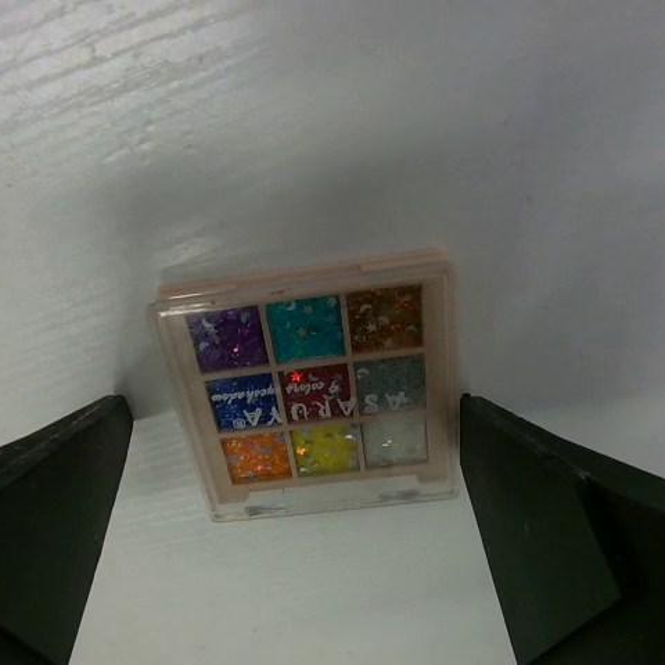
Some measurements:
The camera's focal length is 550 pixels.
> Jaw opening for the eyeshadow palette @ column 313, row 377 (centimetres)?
7.2 centimetres, roughly.
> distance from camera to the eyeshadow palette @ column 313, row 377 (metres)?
About 0.134 metres.
